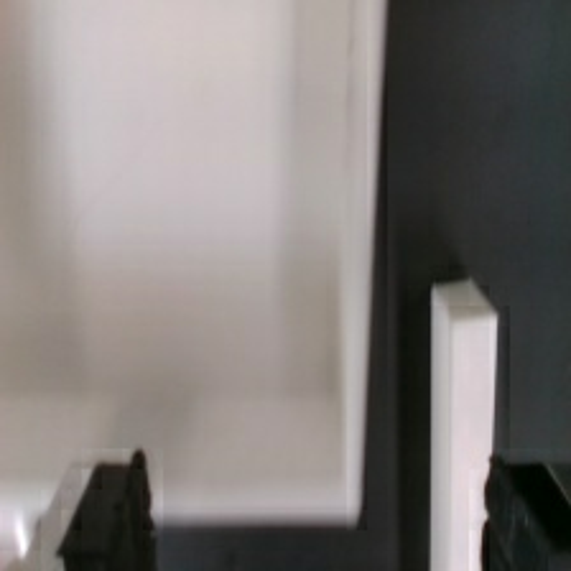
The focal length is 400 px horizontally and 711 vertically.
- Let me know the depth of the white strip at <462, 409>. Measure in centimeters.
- 19.8 centimeters
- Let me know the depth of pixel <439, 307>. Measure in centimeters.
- 20.8 centimeters
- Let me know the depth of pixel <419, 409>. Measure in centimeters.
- 23.0 centimeters
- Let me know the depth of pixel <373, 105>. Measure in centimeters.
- 20.0 centimeters
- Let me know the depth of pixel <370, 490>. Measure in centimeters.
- 23.9 centimeters
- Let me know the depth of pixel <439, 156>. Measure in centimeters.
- 20.5 centimeters
